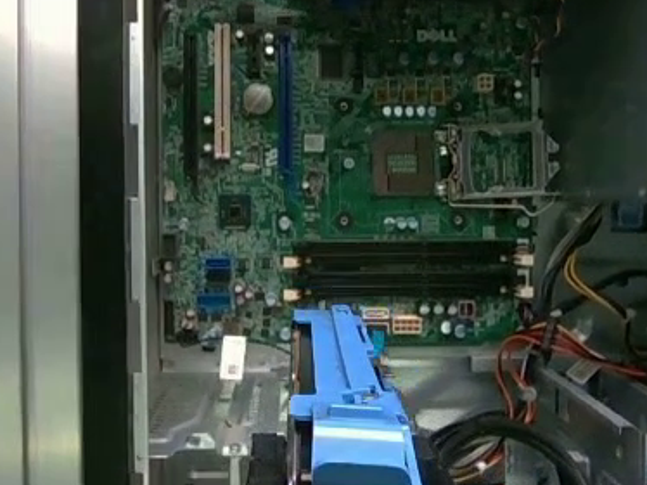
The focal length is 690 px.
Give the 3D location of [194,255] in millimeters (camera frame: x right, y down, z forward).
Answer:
(-84, 8, 446)

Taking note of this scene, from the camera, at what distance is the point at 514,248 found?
0.448m

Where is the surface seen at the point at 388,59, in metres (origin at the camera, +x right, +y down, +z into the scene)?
(0.042, -0.120, 0.443)

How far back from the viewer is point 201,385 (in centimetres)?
42.7

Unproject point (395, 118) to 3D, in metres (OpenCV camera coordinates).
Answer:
(0.047, -0.081, 0.446)

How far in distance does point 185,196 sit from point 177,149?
3.1cm

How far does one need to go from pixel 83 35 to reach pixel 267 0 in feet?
0.594

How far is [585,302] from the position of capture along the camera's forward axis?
46.9 cm

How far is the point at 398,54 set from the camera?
44.1 centimetres

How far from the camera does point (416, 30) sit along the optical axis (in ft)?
1.451

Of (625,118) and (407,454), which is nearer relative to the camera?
(407,454)

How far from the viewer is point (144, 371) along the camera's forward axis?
299 millimetres

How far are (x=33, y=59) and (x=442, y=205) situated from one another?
292 millimetres

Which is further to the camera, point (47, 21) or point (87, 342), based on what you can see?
point (47, 21)

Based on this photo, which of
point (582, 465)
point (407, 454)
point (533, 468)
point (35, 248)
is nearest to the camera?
point (407, 454)

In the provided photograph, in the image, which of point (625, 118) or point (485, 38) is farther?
point (485, 38)

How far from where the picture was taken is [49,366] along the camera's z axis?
46.7cm

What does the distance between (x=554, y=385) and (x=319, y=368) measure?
0.267 meters

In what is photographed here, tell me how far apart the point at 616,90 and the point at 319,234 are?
7.75 inches

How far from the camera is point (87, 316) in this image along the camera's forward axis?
0.292 m

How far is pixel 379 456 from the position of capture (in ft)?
0.405

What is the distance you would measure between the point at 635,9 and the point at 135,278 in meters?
0.267

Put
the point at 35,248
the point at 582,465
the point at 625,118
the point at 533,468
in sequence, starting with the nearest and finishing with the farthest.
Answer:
the point at 625,118
the point at 582,465
the point at 533,468
the point at 35,248
